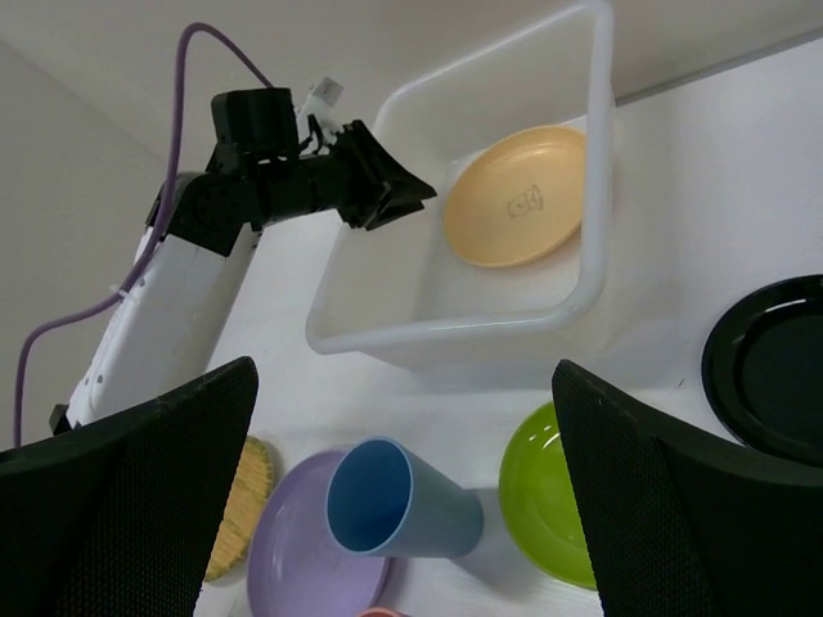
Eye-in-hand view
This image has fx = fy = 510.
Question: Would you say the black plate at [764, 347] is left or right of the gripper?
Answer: Right

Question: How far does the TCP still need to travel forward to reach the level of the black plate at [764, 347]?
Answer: 0.143 metres

